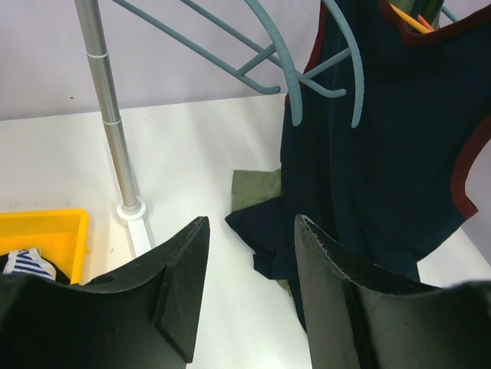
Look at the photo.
How far is the rack pole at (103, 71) beyond where the jaws currently end, along the gripper axis (millimeters)? Roughly is fine. approximately 225 mm
side-to-side offset of the rack pole from fingertips
Answer in millimeters. Roughly is fine. 165 mm left
